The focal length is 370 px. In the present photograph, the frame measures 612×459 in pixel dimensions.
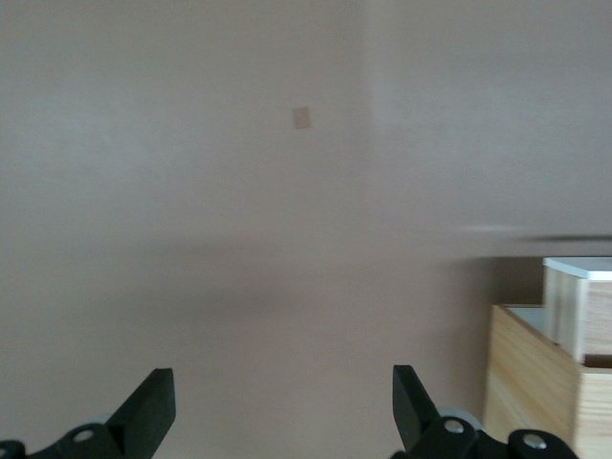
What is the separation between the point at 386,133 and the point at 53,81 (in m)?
0.500

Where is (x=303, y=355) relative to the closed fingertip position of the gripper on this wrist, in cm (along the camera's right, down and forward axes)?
(0.2, 12.9, 41.8)

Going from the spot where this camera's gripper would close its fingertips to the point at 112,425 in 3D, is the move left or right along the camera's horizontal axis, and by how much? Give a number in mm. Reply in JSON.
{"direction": "left", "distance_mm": 51}

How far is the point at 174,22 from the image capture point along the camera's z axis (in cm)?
52.4

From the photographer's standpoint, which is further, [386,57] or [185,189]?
[185,189]

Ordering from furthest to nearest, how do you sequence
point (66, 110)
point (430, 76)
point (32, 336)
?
point (32, 336) → point (66, 110) → point (430, 76)

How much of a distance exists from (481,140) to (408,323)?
11.32 inches

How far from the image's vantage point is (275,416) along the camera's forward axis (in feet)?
1.972

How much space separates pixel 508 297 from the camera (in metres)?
0.549

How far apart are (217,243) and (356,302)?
230 millimetres

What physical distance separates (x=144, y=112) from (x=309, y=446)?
0.585 m

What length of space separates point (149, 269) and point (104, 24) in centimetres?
36.5

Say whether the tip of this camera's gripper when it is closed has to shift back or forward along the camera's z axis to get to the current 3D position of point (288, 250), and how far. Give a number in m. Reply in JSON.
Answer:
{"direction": "forward", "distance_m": 0.396}

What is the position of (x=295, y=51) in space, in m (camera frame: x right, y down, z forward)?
(-0.020, -0.257, 0.519)

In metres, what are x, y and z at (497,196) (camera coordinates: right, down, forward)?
(0.271, -0.053, 0.529)

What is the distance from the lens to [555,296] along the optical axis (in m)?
0.419

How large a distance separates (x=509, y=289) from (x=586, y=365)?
0.567 ft

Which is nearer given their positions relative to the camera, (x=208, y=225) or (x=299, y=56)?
(x=299, y=56)

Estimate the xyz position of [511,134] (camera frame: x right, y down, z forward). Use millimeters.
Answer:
(283, -139, 515)

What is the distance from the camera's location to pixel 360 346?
574 mm

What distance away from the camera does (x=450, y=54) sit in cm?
50.6

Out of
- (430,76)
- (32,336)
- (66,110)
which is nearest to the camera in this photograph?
(430,76)

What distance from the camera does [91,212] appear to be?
1.881ft

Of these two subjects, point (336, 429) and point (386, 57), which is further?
point (336, 429)

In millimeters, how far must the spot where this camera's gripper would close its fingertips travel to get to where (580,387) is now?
343

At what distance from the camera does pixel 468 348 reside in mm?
564

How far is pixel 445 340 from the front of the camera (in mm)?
564
